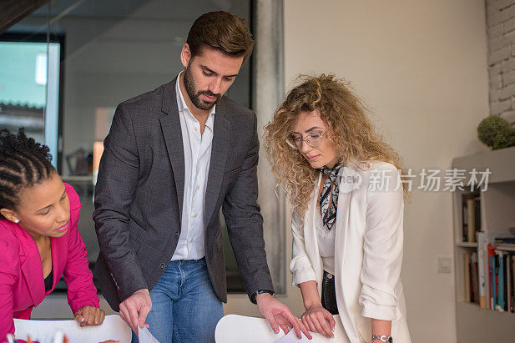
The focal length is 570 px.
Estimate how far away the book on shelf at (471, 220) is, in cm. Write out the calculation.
Edge pixels: (470, 193), (472, 242)
True size ≈ 28.6 cm
Size in pixels = √((472 − 470)² + (242 − 193)²) = 49 px
Distance = focal length × true size ÷ size in pixels = 570 × 28.6 ÷ 49 = 332.7 cm
